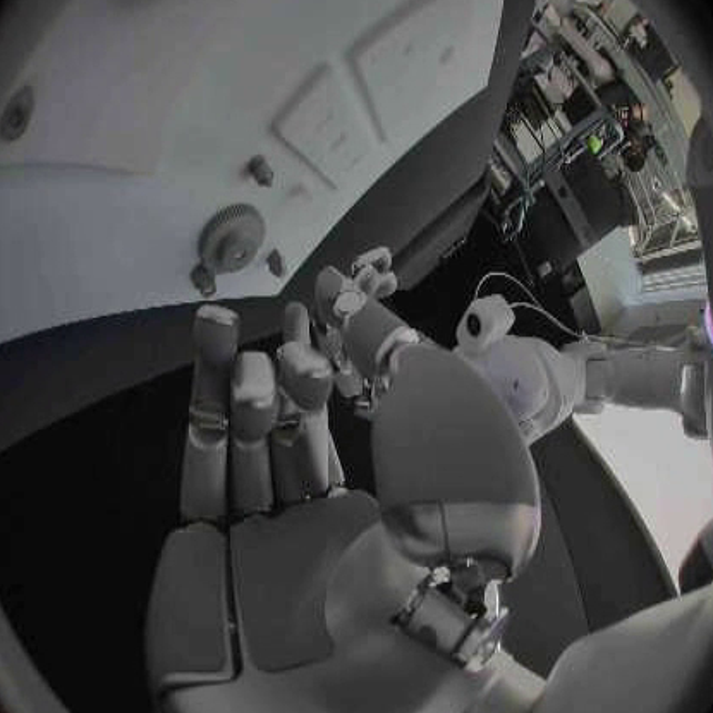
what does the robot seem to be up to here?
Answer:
it looks like it's reaching toward the small gear-like parts on the table, maybe to pick one up.
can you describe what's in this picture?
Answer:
a grey robot hand reaches toward a pale surface with a ridged round part and some smaller pieces on it, with another robot arm and cluttered shelves in the background.
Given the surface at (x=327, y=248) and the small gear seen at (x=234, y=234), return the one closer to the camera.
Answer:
That's the small gear seen at (x=234, y=234).
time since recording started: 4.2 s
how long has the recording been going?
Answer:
4.2 seconds
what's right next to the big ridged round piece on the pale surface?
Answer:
a few smaller dark pieces are sitting next to it.
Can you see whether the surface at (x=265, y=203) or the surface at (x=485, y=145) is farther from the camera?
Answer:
The surface at (x=485, y=145) is the farther one.
